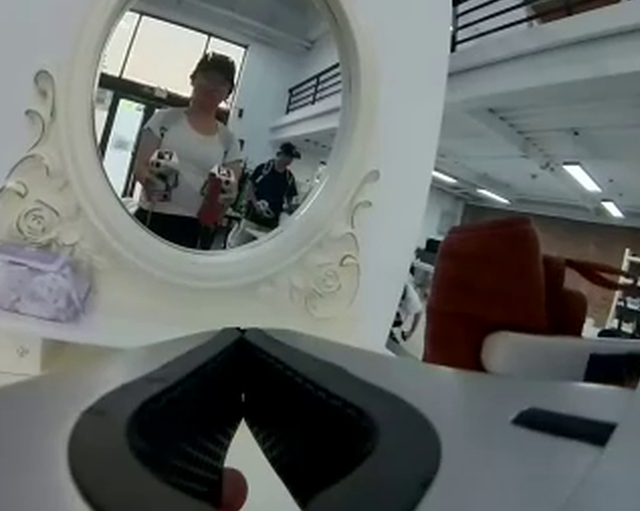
closest to lens, the spot at column 408, row 39 or the spot at column 164, row 364	the spot at column 164, row 364
sensor-to-spot at column 431, row 372 distance	90 millimeters
depth of the spot at column 431, row 124	684 millimeters
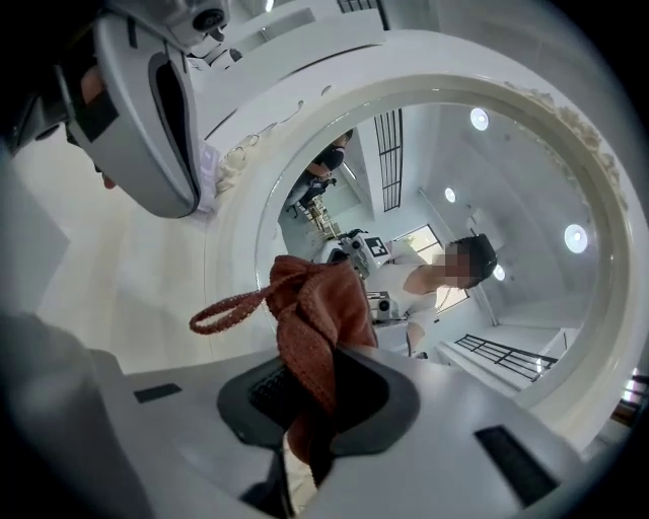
closest to lens, the spot at column 241, row 375 or the spot at column 400, row 237	the spot at column 241, row 375
sensor-to-spot at column 316, row 350 distance	79 millimeters
depth of the spot at column 390, row 135	3121 millimeters
